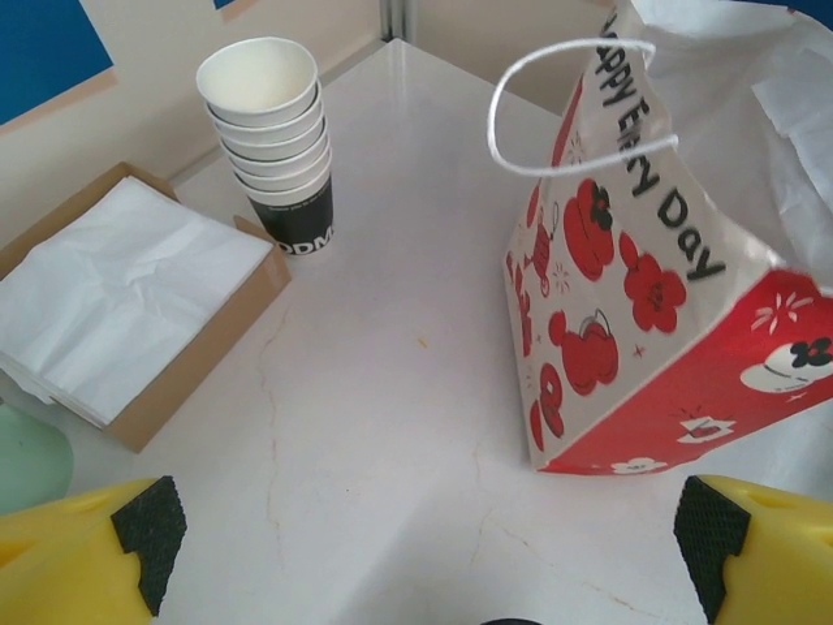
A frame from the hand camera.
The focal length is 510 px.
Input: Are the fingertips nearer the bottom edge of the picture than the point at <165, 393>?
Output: yes
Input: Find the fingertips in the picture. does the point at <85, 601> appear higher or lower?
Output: lower
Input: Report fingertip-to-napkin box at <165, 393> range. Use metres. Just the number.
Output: 0.382
